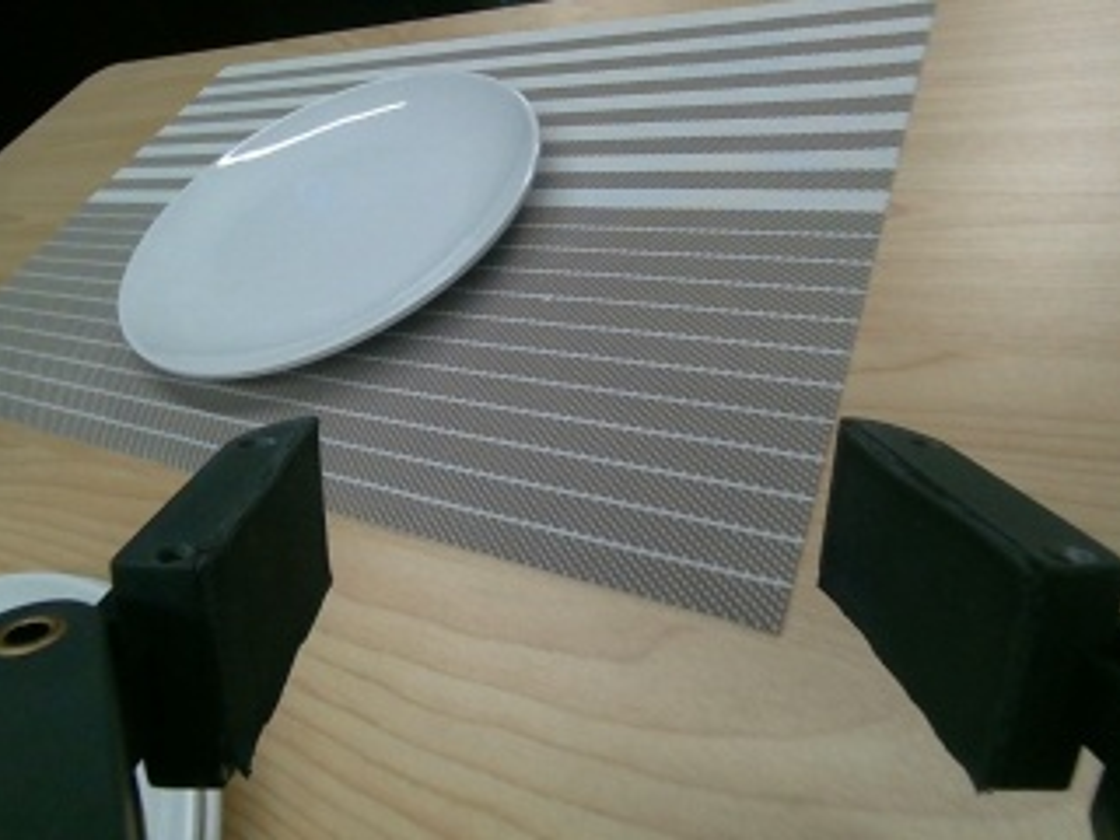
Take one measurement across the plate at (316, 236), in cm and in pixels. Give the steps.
Actual size ≈ 19.7 cm
Opposite edges: (126, 338), (533, 112)
Apparent size = √((533 - 126)² + (338 - 112)²) = 466 px
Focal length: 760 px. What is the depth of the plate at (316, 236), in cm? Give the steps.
Depth = focal length · actual size / apparent size = 760 · 19.7 / 466 = 32.1 cm
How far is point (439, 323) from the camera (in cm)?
28.8
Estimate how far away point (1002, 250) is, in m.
0.23
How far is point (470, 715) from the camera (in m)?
0.19
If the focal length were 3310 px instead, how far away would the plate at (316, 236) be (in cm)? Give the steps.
Depth = focal length · actual size / apparent size = 3310 · 19.7 / 466 = 139.9 cm
